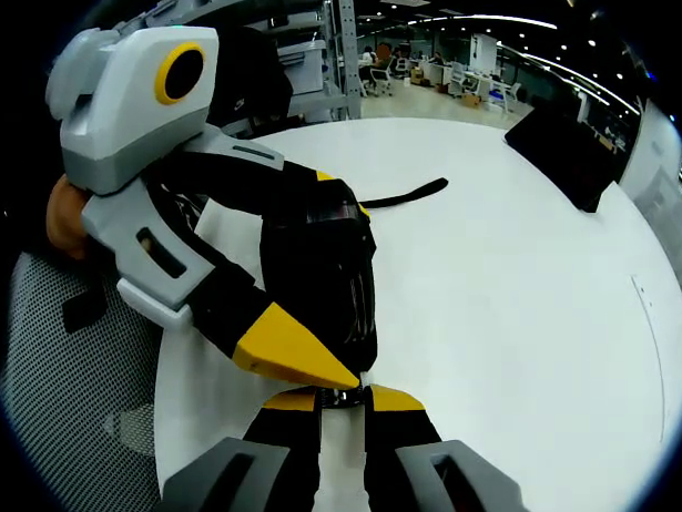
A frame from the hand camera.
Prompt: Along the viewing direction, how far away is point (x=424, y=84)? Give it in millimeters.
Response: 3634 millimeters.

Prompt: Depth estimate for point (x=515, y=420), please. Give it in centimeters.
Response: 9.2 centimeters.

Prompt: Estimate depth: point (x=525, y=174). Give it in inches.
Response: 10.4 inches.

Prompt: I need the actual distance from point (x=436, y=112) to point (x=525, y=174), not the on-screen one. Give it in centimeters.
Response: 305.4 centimeters.

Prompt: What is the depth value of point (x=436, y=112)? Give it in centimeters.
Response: 252.8 centimeters.

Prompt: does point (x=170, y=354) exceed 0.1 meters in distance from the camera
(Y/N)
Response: Y.

